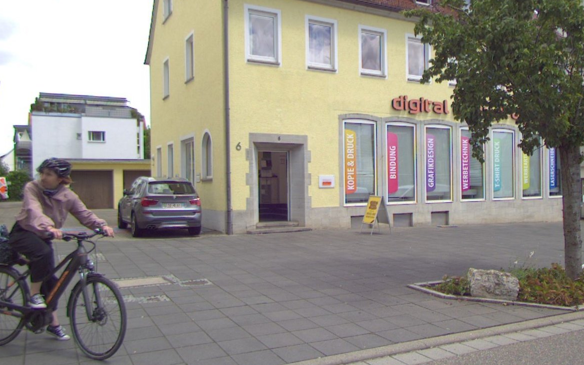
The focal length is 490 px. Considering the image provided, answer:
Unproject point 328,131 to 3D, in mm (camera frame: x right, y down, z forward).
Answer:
(1229, -1620, 16218)

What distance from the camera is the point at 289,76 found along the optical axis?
51.2ft

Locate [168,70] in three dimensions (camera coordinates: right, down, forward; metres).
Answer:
(-4.96, -4.36, 20.38)

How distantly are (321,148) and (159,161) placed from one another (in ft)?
33.2

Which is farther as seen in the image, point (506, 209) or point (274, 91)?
point (506, 209)

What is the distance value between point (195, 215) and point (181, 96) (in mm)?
6197

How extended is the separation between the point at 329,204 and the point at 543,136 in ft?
30.8

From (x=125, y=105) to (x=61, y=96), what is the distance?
19.3 ft

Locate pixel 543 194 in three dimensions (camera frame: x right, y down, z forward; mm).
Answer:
(11108, 505, 21077)

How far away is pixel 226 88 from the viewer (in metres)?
14.6

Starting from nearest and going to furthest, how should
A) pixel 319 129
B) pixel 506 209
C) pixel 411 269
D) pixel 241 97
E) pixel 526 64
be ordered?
pixel 526 64 → pixel 411 269 → pixel 241 97 → pixel 319 129 → pixel 506 209

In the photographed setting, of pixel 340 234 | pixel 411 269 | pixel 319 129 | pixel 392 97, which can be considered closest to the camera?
pixel 411 269

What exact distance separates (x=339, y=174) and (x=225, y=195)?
401 cm

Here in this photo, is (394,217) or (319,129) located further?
(394,217)

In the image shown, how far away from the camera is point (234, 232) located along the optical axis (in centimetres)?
1424

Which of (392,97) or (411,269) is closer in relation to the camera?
(411,269)

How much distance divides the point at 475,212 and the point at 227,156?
10.5 meters

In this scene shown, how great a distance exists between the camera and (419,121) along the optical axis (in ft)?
58.8

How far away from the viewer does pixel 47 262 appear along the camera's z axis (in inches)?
179

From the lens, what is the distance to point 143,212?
13.5 meters

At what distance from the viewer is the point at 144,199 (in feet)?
44.9

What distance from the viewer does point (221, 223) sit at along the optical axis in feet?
47.9

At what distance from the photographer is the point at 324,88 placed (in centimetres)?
1611
